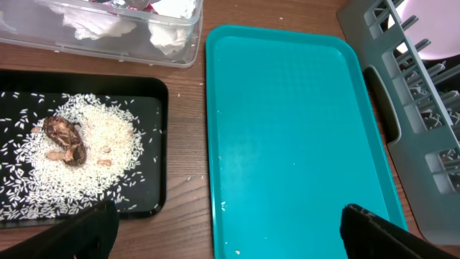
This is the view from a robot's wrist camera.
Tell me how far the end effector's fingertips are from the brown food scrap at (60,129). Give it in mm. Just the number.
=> 290
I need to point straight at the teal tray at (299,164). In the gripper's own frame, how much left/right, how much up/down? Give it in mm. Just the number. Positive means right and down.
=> [109, 140]
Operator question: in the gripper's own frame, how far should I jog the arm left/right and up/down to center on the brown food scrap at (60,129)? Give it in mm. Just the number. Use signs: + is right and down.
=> [-213, 55]
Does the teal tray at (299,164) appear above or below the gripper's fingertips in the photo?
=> Above.
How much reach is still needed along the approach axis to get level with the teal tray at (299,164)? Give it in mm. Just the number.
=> 238
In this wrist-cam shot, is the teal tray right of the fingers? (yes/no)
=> Yes.
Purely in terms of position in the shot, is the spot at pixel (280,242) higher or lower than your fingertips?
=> Lower.
